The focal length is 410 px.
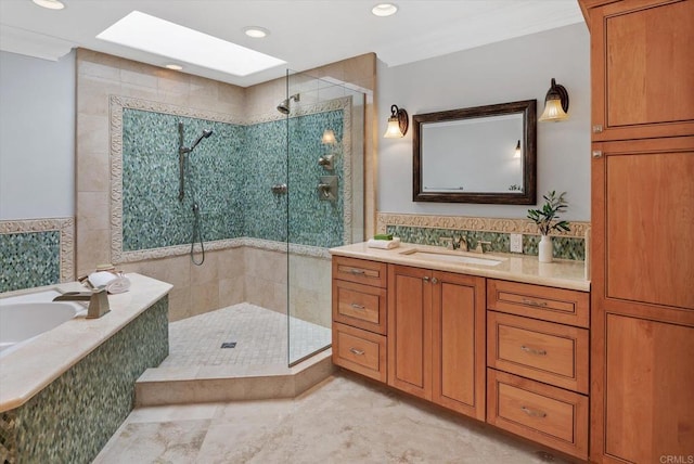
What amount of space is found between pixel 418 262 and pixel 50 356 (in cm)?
190

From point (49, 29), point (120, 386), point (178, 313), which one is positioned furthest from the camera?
point (178, 313)

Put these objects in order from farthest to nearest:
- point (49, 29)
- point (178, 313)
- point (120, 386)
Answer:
point (178, 313) → point (49, 29) → point (120, 386)

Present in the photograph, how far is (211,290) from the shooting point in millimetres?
4332

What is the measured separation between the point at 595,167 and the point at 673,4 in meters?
0.70

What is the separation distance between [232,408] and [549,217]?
229cm

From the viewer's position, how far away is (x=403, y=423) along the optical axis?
96.7 inches

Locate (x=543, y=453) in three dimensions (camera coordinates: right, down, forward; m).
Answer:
(1.04, 1.18, 2.17)

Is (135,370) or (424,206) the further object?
(424,206)

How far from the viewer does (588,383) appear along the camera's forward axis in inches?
75.6

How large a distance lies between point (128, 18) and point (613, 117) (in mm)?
3485

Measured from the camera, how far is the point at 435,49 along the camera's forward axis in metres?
2.99

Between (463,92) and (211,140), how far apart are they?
261 cm

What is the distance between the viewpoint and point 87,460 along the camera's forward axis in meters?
2.01

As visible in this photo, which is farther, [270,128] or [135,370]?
[270,128]

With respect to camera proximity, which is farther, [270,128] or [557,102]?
[270,128]

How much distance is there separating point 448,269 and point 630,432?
1.10 m

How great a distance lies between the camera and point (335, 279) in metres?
2.96

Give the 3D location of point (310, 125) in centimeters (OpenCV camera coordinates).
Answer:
(-28, -81, 312)

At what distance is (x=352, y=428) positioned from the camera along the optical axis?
2395 millimetres

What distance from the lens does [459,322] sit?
7.65 ft

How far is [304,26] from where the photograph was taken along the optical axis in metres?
2.86

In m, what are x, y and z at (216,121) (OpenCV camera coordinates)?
(-1.37, -1.15, 4.28)
